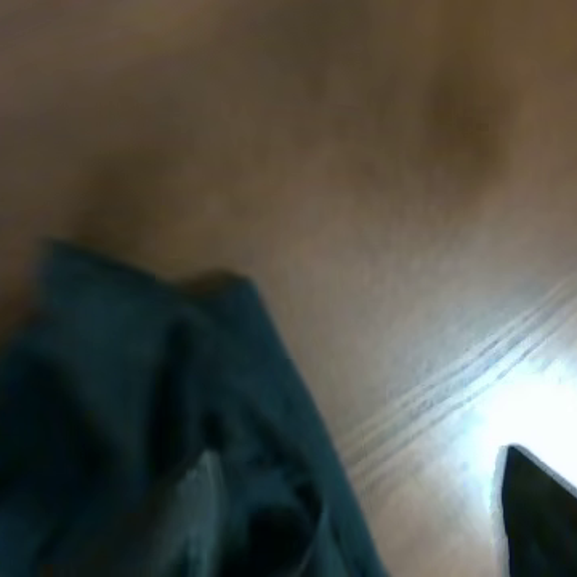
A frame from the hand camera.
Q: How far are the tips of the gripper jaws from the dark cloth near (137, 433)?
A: 18.9 centimetres
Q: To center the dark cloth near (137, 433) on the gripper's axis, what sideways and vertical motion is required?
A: left 10.7 centimetres, then down 9.8 centimetres
